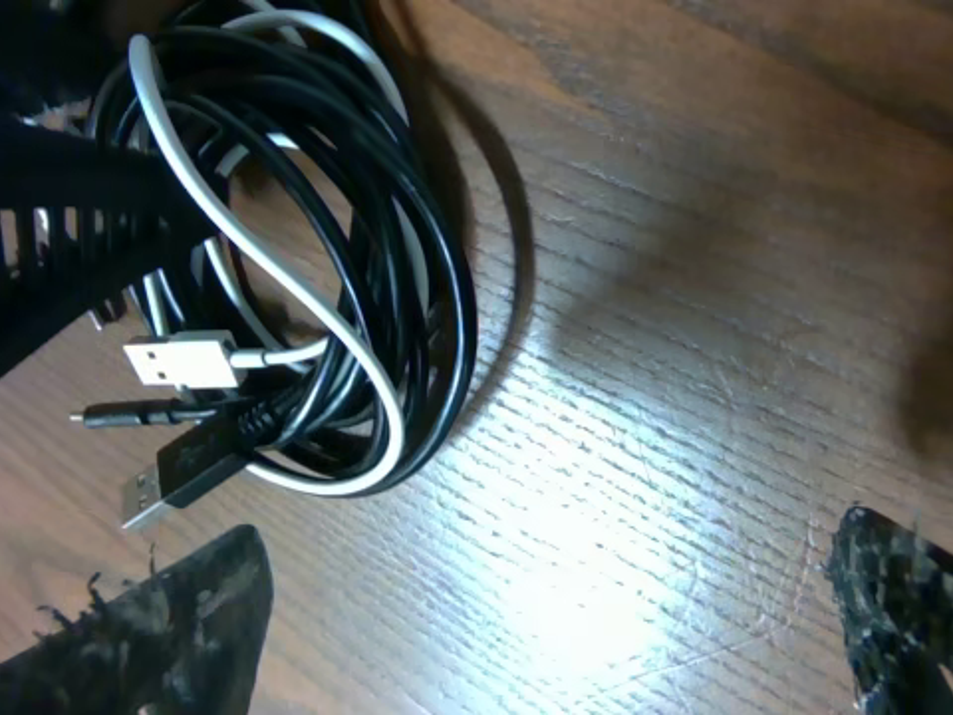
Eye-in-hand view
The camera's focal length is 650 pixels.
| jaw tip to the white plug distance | 104 mm. |
